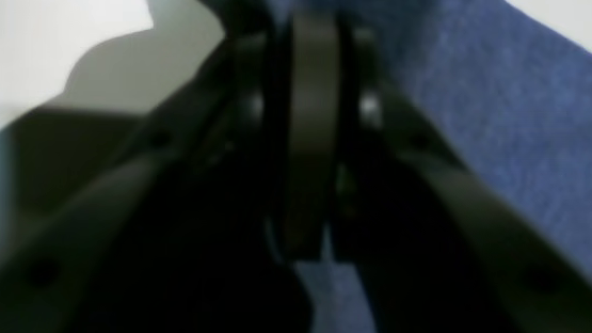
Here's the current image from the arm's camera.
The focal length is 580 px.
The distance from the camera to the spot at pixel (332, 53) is 9.8 cm.
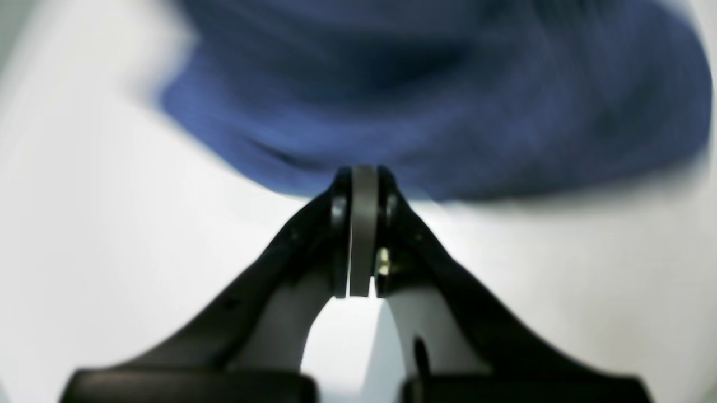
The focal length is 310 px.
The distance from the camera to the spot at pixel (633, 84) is 20.1 cm.
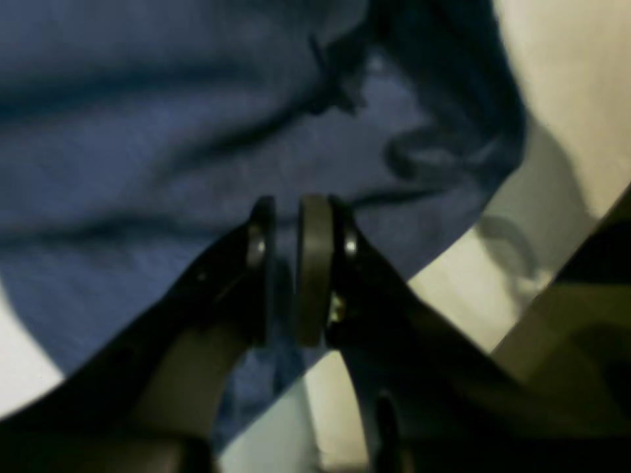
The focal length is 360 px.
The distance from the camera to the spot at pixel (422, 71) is 19.2 cm.
